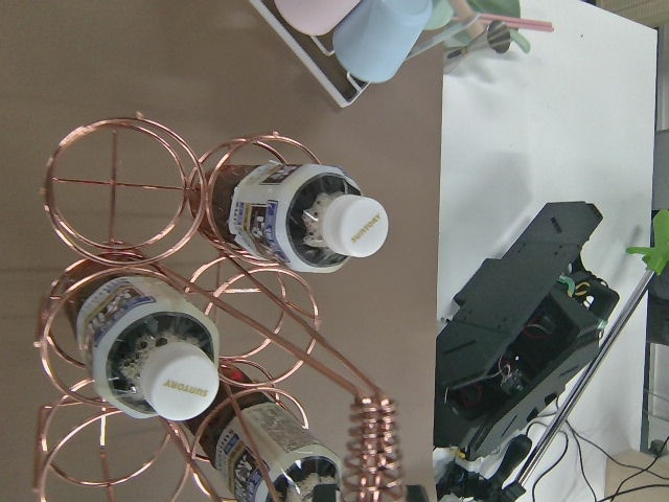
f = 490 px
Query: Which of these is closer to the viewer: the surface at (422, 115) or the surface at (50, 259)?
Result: The surface at (50, 259).
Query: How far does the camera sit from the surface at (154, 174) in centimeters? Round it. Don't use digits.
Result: Forty-eight centimetres.
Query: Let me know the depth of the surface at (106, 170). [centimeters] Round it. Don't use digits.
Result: Forty-six centimetres.
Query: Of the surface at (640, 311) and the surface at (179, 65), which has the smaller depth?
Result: The surface at (179, 65).
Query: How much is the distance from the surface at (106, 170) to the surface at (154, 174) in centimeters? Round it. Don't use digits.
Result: Four centimetres.
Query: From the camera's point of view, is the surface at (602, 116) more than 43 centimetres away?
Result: Yes.
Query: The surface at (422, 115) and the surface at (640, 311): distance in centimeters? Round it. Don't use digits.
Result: Seventy-four centimetres.
